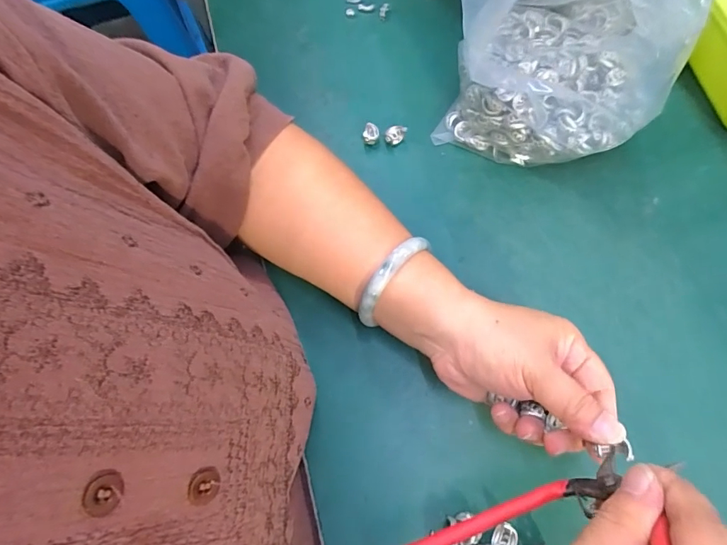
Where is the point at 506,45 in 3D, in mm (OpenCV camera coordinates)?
(111, -174, 321)

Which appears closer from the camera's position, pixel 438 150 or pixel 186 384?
pixel 186 384

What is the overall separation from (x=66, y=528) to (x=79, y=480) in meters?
0.014

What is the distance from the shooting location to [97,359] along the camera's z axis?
0.547ft

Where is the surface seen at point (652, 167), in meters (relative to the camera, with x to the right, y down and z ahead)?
(0.248, -0.090, 0.348)

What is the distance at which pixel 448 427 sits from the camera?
286 millimetres

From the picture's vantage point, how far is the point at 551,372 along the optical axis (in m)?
0.221

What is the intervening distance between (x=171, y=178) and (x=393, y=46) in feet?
0.907

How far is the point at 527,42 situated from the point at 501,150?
0.082 m

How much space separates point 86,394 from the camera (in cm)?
16.3

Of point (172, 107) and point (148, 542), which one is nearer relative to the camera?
point (148, 542)

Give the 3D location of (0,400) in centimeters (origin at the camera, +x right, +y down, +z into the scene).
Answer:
(-11.5, 4.1, 14.8)

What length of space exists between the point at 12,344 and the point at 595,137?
1.148ft

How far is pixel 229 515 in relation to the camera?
18.9 centimetres

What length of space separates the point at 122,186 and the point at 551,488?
251 millimetres

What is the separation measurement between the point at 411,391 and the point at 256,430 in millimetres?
122

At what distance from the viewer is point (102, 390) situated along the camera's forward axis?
0.166 m

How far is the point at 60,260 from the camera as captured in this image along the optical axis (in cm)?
16.4

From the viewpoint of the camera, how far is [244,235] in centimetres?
29.7

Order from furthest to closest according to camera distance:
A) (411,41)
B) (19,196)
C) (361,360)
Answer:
(411,41) → (361,360) → (19,196)

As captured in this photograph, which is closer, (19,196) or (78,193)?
(19,196)

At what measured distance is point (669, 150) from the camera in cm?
35.3

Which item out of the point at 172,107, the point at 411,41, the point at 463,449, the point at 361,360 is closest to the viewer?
the point at 172,107
